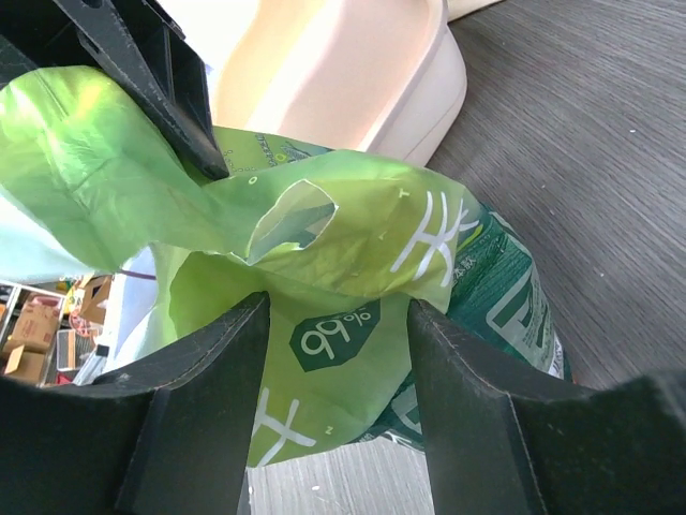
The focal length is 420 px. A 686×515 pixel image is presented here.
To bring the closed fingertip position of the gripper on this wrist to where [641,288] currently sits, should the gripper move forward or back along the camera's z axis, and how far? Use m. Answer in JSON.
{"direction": "forward", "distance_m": 0.071}

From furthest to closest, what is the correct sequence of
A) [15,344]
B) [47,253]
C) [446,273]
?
1. [15,344]
2. [446,273]
3. [47,253]

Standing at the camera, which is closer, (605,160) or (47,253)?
(47,253)

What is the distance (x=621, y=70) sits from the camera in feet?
0.882

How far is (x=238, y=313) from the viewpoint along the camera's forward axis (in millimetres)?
122

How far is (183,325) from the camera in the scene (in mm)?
132

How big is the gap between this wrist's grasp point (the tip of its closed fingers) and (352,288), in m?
0.014

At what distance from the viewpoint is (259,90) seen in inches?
20.31

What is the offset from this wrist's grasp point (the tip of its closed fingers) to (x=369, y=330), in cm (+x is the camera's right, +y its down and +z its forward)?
(1.2, 1.0, 0.8)

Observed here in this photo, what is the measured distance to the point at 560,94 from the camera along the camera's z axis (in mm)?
297

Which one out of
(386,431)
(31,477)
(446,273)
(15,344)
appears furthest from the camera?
(15,344)

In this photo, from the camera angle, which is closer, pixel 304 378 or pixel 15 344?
pixel 304 378

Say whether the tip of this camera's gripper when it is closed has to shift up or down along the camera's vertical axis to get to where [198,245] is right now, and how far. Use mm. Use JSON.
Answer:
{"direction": "up", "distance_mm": 22}

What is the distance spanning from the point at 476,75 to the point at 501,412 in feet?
1.206

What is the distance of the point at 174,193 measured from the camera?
131 mm

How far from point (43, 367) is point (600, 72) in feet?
12.725

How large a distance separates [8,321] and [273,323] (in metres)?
4.034

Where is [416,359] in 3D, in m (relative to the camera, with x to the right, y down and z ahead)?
(0.023, 0.032, 0.132)

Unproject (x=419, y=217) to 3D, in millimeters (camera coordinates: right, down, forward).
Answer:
(25, -13, 140)

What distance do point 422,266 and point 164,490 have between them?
10.2cm

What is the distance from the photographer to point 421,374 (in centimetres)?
12.2

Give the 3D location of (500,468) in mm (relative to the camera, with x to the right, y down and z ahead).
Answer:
(24, 33, 64)

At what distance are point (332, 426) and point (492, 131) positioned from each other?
26.6 centimetres

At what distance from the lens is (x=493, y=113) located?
338 millimetres

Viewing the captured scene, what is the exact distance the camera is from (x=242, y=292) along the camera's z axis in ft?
0.472

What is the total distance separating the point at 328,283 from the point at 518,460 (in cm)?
8.5

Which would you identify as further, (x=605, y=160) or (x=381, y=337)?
(x=605, y=160)
